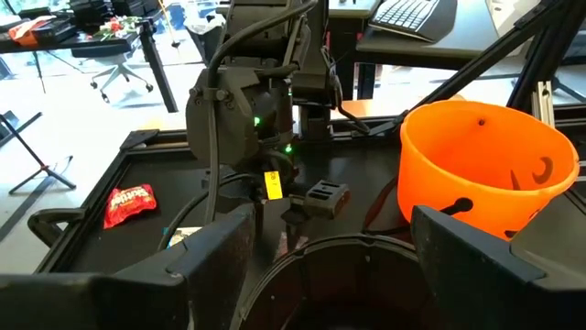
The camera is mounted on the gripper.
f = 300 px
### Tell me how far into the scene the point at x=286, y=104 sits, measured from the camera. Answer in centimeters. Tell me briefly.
The point at x=286, y=104 is at a depth of 30.5 centimeters.

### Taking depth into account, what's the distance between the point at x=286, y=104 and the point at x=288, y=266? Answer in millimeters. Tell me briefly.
distance from the point at x=286, y=104 to the point at x=288, y=266 is roughly 159 millimeters

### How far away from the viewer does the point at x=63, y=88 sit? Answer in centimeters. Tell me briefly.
In this image, the depth of the point at x=63, y=88 is roughly 285.3 centimeters.

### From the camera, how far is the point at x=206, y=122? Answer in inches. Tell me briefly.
The z-distance from the camera to the point at x=206, y=122 is 9.4 inches.

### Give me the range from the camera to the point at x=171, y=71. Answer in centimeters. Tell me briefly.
The point at x=171, y=71 sits 296.8 centimeters from the camera.

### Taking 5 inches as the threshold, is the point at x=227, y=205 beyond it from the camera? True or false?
true

